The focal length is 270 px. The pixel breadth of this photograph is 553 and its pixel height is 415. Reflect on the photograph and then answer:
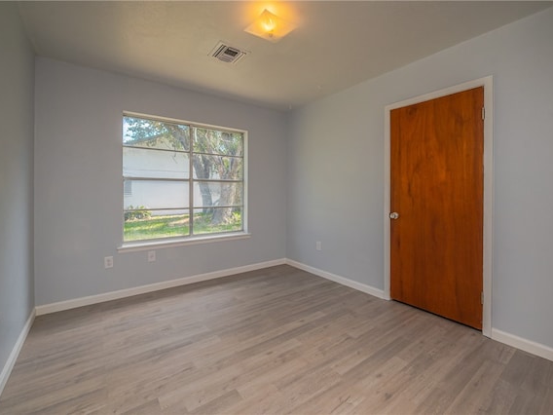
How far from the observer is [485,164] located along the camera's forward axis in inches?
85.6

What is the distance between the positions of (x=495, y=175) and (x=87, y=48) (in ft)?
12.1

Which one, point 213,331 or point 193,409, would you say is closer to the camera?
point 193,409

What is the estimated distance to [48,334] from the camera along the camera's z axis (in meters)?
2.34

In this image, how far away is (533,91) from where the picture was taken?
194 centimetres

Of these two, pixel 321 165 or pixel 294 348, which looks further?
pixel 321 165

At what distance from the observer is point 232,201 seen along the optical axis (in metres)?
4.13

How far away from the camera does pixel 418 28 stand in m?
2.13

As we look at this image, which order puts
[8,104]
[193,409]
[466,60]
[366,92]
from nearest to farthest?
[193,409], [8,104], [466,60], [366,92]

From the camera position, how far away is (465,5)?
186cm

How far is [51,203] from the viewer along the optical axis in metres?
2.76

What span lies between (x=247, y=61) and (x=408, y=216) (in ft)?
7.48

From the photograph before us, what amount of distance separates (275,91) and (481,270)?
297 centimetres

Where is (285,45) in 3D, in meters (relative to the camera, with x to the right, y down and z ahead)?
(0.09, -1.45, 2.41)

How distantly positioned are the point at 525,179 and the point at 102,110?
399 centimetres

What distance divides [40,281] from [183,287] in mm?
1382

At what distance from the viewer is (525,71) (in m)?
1.98

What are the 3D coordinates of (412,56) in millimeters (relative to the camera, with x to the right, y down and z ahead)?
(1309, -1453, 2552)

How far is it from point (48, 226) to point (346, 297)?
10.5ft

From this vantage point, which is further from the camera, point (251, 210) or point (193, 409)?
point (251, 210)

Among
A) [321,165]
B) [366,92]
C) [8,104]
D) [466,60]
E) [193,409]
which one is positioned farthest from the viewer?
[321,165]

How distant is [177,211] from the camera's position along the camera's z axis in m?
3.62

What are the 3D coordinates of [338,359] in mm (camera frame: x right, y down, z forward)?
(449, 1095, 1928)
